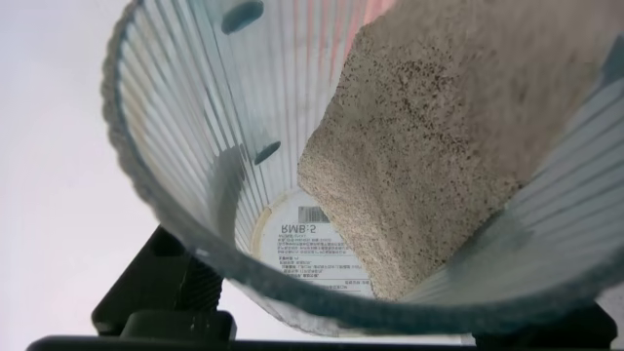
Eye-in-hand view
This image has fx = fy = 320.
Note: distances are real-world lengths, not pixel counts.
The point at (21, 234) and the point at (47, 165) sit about 7.4 centimetres from each other.
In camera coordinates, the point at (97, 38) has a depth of 30.7 centimetres.
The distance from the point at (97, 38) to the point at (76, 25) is 2.1 centimetres.
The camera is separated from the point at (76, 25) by 30.4 centimetres.
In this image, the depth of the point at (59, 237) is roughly 31.5 centimetres.
